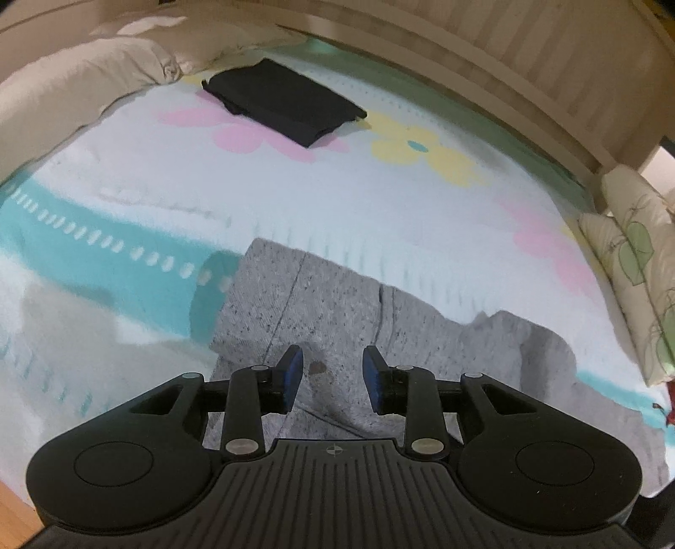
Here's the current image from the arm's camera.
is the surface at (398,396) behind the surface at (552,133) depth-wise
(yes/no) no
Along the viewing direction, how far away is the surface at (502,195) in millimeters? 603
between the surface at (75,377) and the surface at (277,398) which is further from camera surface at (75,377)
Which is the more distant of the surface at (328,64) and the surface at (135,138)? surface at (328,64)
